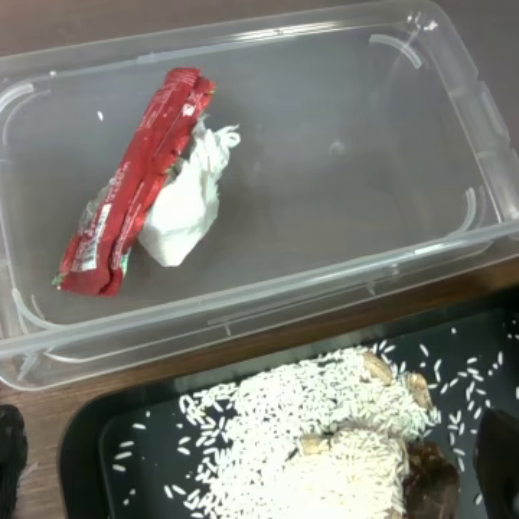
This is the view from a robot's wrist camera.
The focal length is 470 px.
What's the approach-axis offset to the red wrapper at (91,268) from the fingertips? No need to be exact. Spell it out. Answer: one hundred fourteen millimetres
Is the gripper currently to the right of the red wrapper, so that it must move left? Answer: yes
